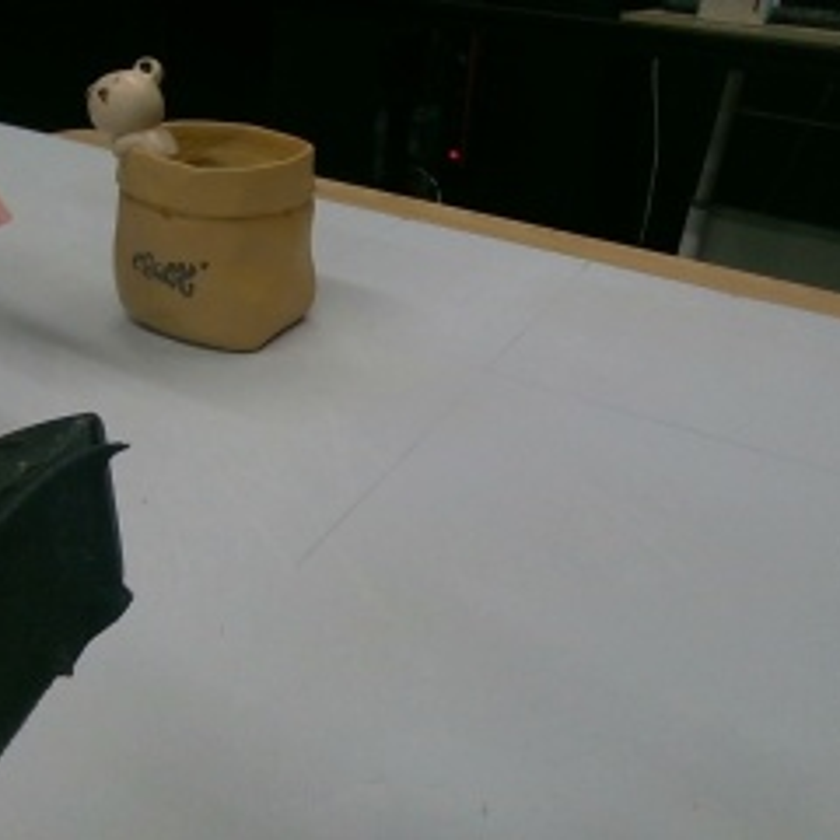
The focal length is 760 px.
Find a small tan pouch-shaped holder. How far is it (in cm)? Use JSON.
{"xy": [211, 239], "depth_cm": 28.9}
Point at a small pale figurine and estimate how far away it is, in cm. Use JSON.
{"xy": [124, 99], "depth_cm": 27.8}
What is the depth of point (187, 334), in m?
0.312
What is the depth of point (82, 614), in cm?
8.0
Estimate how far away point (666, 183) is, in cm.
164.8
